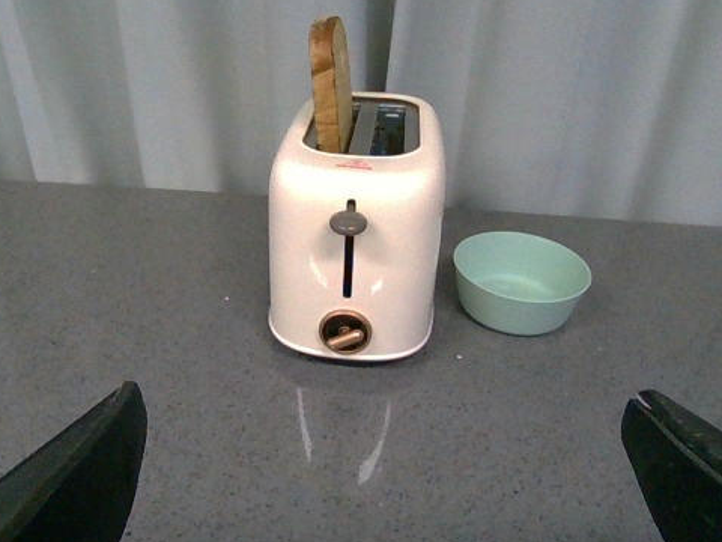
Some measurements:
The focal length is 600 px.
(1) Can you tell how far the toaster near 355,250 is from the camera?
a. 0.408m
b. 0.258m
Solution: a
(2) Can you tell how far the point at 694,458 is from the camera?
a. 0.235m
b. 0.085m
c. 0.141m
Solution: b
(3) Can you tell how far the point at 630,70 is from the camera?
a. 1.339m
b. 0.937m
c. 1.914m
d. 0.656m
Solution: d
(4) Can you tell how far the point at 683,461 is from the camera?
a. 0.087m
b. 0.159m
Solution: a
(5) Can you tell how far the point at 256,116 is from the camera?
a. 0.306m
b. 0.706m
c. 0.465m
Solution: b
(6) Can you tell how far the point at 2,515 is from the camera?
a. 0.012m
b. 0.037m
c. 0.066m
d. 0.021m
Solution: c
